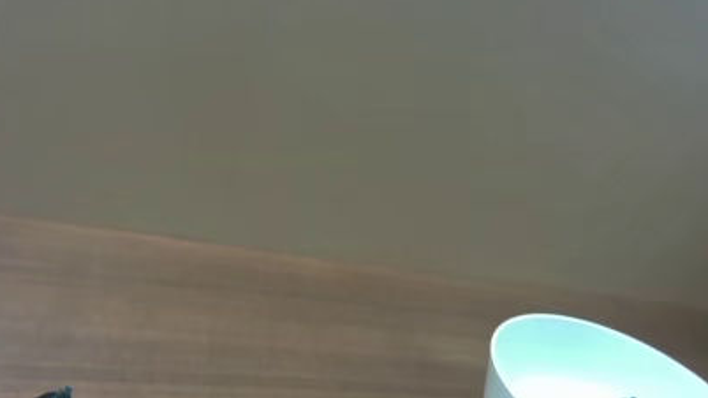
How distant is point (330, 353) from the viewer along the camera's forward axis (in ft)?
1.615

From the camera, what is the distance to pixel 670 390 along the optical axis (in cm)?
39.8

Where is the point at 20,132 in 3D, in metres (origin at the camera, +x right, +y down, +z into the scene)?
(-0.326, -0.064, 0.562)

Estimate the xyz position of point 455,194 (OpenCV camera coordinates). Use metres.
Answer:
(0.117, -0.005, 0.661)

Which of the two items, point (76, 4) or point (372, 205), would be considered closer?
point (76, 4)

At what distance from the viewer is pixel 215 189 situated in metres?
0.615

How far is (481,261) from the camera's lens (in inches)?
27.60

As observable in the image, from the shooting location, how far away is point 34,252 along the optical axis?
53.4 cm

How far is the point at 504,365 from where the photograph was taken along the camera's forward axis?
387 millimetres

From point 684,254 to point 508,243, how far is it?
0.836 feet

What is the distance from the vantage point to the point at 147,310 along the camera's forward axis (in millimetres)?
490

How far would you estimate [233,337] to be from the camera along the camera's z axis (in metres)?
0.482

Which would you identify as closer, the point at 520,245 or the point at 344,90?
the point at 344,90

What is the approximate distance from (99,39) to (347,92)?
0.242 metres

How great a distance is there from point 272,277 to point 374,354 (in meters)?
0.148

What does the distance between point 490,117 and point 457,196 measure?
0.097m

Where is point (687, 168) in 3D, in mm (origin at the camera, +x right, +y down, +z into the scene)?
(410, -38, 696)

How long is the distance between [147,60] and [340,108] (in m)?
0.195

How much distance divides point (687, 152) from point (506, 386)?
1.670ft

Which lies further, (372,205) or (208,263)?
(372,205)

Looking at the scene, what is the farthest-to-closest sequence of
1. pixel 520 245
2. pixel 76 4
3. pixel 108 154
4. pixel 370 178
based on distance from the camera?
1. pixel 520 245
2. pixel 370 178
3. pixel 108 154
4. pixel 76 4

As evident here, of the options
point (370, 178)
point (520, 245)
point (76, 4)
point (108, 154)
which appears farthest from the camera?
point (520, 245)

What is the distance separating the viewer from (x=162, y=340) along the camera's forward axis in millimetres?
455
